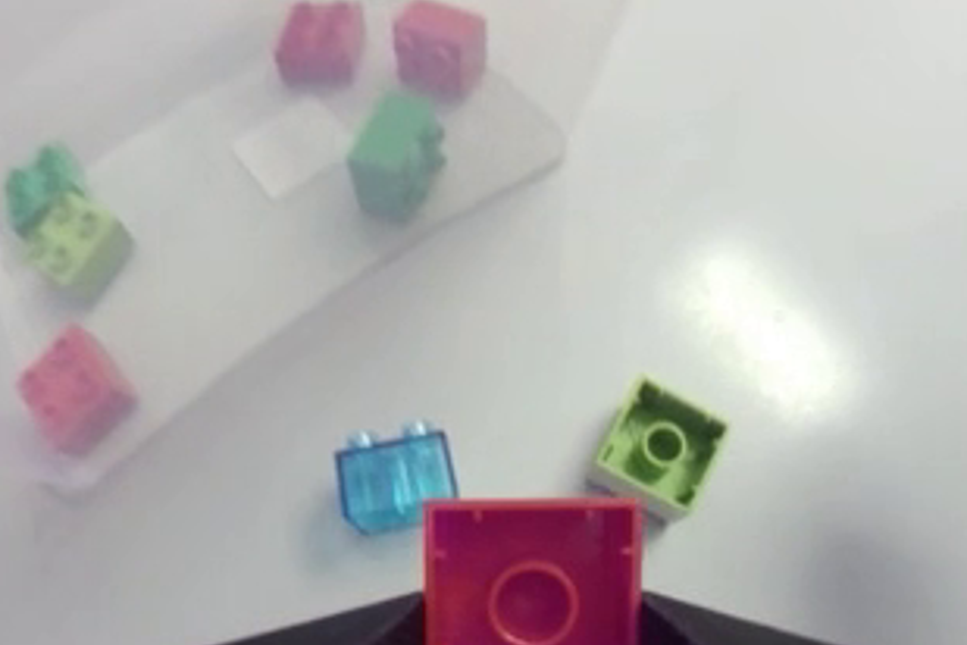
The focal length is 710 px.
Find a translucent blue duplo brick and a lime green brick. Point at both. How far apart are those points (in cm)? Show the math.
Translucent blue duplo brick: at (395, 471), depth ~ 18.9 cm
Lime green brick: at (661, 446), depth ~ 21.3 cm
Difference across the image ~ 7.7 cm
Depth difference = 21.3 - 18.9 = 2.4 cm
Straight-line distance = sqrt(difference across the image**2 + depth difference**2) = sqrt(7.7**2 + 2.4**2) = 8.1 cm
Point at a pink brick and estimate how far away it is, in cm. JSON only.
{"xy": [76, 392], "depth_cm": 16.4}
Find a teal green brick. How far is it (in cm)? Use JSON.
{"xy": [395, 148], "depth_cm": 18.1}
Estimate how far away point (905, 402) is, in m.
0.240
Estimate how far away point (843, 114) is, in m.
0.281
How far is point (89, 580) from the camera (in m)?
0.200
